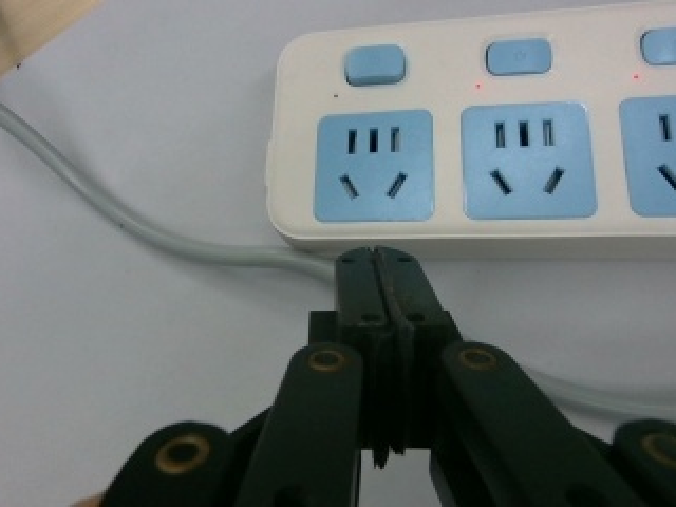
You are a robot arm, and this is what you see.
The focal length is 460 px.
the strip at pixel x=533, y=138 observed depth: 12.8 cm
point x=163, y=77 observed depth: 19.3 cm
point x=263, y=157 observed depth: 17.6 cm
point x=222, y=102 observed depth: 18.5 cm
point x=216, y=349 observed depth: 16.1 cm
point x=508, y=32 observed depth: 13.8 cm
